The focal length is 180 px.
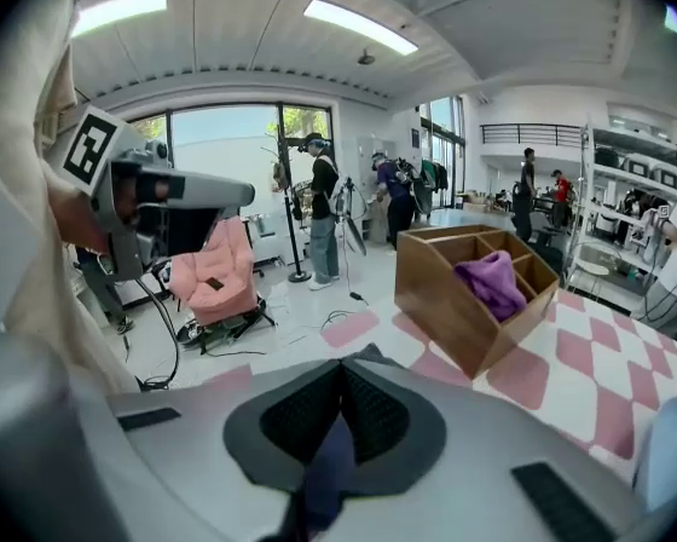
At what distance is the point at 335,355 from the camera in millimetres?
203

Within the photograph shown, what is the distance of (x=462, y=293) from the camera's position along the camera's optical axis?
5.80 inches

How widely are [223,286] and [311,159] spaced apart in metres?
2.63

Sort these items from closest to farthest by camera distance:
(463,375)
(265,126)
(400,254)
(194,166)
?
(463,375) < (400,254) < (194,166) < (265,126)

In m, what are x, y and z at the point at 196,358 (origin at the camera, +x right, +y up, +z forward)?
(-1.093, -0.671, 1.122)

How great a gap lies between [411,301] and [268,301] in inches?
71.47

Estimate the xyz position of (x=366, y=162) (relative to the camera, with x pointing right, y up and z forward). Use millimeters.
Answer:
(438, 1706, 2598)

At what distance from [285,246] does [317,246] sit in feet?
3.01

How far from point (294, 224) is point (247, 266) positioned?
1491 millimetres

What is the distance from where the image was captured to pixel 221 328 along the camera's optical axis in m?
1.34

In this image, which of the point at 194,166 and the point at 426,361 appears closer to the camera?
the point at 426,361

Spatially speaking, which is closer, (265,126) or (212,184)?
(212,184)

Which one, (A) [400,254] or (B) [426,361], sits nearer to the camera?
(B) [426,361]

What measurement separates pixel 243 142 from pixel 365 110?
2226 millimetres

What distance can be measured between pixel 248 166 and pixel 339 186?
6.017ft

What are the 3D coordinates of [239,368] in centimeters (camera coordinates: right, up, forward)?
(-11.9, -11.6, 18.9)

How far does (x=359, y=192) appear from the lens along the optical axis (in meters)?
2.77

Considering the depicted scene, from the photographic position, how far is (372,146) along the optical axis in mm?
2556

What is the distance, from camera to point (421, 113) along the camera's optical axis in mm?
3418

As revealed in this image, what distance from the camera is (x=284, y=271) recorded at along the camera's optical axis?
2.49 m

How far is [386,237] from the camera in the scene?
3112 mm

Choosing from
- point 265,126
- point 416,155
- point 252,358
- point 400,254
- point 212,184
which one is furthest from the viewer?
point 416,155

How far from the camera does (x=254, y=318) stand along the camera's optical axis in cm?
144.5
